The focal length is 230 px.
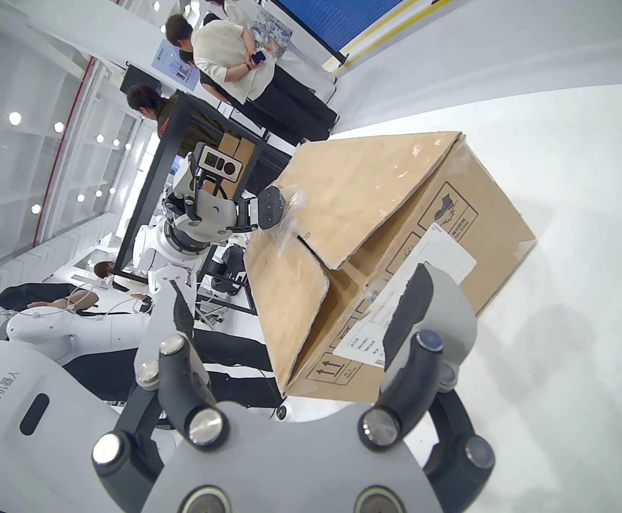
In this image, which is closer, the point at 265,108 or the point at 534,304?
the point at 534,304

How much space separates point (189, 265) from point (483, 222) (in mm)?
391

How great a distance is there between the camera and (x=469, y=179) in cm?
16.3

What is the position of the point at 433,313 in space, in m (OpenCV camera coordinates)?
(0.041, 0.020, 0.078)

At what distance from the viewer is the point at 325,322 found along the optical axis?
195mm

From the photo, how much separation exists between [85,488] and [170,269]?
343mm

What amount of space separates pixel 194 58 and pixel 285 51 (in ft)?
3.659

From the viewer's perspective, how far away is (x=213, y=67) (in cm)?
153.7

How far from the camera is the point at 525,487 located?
16.5cm

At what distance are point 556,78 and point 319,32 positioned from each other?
2.801 m

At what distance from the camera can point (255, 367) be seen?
1.064 metres

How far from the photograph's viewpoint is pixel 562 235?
0.671 ft

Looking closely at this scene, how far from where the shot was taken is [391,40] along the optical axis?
2.063m

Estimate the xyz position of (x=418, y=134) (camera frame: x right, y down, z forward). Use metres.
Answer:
(0.083, -0.092, 0.179)

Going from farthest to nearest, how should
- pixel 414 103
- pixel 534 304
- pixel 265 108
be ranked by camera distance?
pixel 265 108, pixel 414 103, pixel 534 304

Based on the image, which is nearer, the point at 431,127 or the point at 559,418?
the point at 559,418

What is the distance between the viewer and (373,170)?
0.200m

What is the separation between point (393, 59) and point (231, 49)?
51.67 inches

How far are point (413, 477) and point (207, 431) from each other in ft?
0.151

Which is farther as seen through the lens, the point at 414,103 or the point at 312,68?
the point at 312,68

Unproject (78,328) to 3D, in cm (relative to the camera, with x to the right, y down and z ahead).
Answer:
(-48.8, 15.6, 46.6)

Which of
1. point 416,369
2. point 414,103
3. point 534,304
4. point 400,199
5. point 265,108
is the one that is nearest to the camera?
point 416,369

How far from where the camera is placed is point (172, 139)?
0.874 metres
